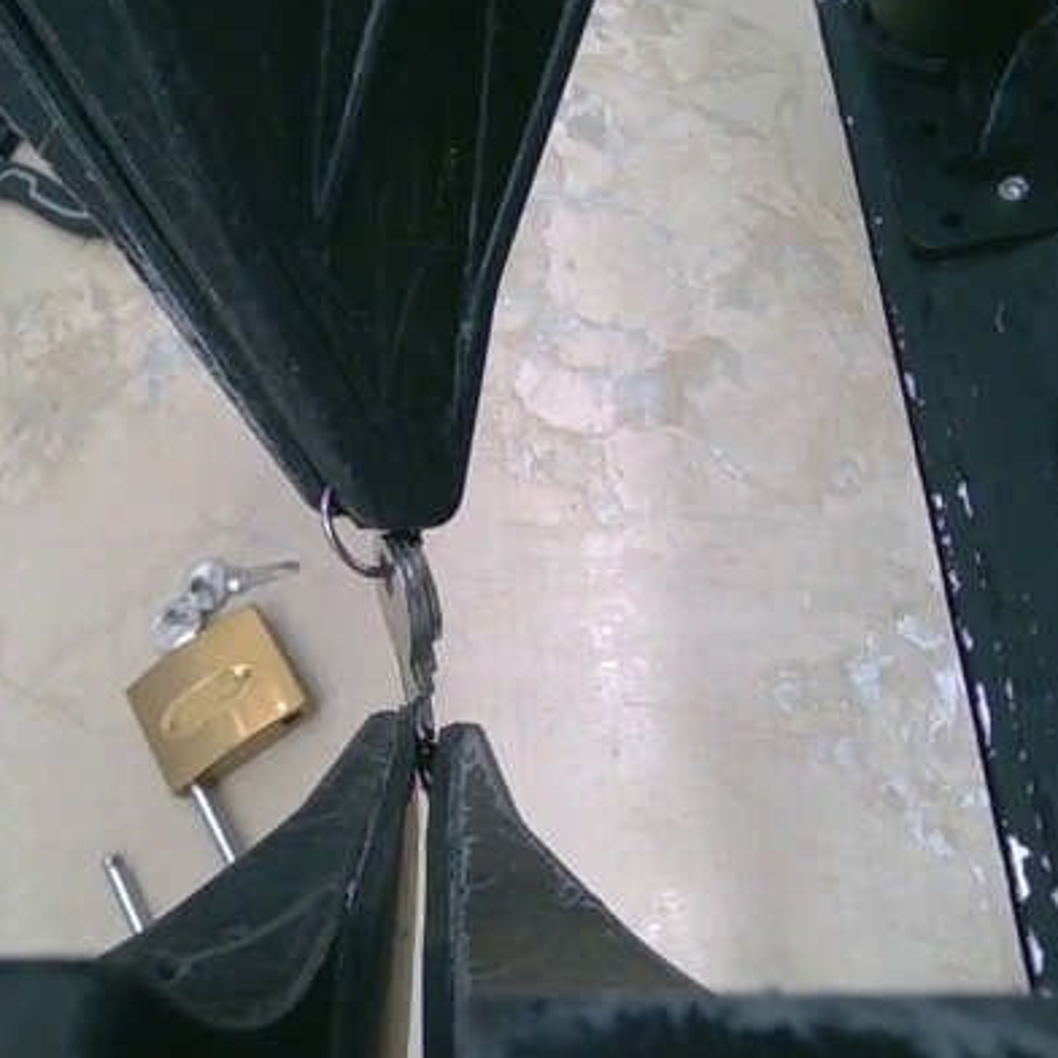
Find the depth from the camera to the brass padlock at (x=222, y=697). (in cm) Approx. 39.8 centimetres.
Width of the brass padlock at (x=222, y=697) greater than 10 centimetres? No.
